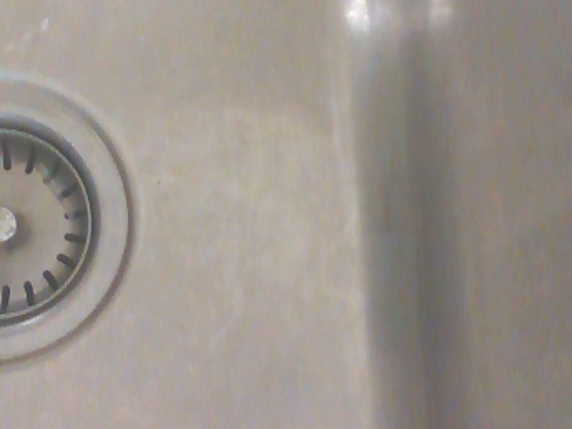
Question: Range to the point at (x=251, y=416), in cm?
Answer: 36.1

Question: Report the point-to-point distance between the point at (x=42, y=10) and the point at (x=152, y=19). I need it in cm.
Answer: 4.0

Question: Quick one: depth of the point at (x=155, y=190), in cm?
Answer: 36.6

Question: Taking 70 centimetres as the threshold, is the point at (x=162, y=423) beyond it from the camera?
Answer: no

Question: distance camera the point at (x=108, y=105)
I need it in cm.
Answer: 36.7

